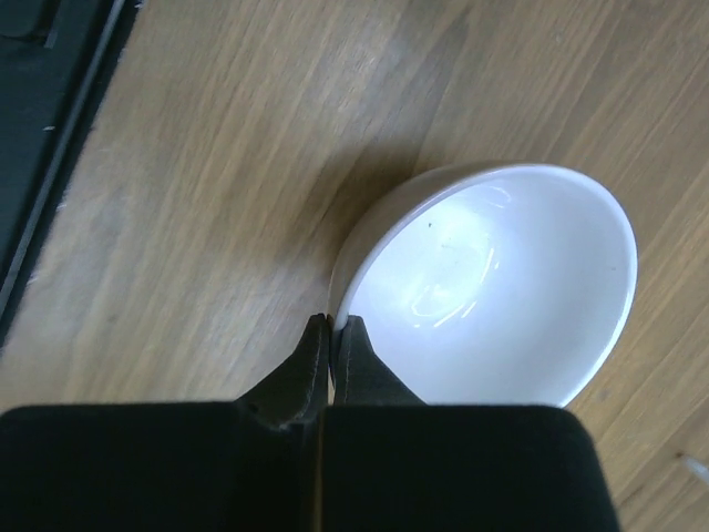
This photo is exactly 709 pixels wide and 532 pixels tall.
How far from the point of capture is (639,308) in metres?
0.249

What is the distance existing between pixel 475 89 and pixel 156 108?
13.0 cm

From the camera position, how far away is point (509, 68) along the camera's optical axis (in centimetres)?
18.5

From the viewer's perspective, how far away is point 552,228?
16.4 cm

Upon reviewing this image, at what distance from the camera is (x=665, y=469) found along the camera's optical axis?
1.014 ft

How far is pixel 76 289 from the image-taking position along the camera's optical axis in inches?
7.15

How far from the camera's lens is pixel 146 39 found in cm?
15.5

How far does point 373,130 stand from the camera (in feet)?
0.600

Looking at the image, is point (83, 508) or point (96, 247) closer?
point (83, 508)

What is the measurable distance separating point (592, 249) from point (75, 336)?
8.44 inches

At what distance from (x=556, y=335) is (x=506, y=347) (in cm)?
2.1

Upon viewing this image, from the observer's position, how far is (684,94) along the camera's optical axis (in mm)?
206

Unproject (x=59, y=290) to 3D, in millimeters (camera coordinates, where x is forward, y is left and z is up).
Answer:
(180, 125, -9)

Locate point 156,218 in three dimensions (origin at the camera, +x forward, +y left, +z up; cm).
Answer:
(17.8, 8.3, 2.0)

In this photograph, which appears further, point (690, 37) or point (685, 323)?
point (685, 323)

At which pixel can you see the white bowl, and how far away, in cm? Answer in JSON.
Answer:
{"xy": [487, 288], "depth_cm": 19.7}

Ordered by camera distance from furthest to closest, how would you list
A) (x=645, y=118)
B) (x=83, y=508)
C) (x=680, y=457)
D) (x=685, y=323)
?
(x=680, y=457)
(x=685, y=323)
(x=645, y=118)
(x=83, y=508)

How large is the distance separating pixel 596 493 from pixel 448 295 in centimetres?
17.2
